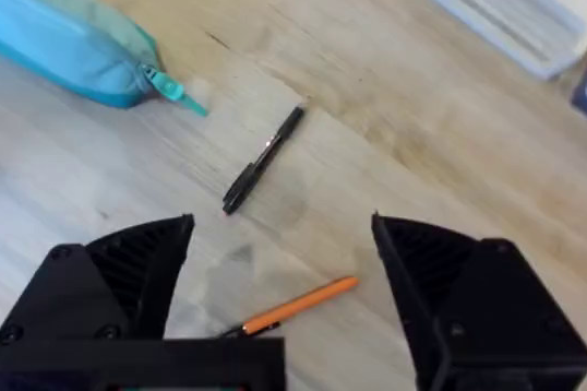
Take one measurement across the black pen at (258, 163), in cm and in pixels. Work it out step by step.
Actual size ≈ 13.0 cm
Opposite edges: (224, 211), (301, 105)
Size in the image = √((301 − 224)² + (211 − 105)²) = 131 px
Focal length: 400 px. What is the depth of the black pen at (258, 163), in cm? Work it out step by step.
Depth = focal length × actual size / size in the image = 400 × 13.0 / 131 = 39.7 cm
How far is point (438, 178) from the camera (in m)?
0.404
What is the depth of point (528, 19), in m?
0.408
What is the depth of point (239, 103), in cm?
40.7
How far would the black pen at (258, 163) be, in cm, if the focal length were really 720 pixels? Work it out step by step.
Depth = focal length × actual size / size in the image = 720 × 13.0 / 131 = 71.5 cm
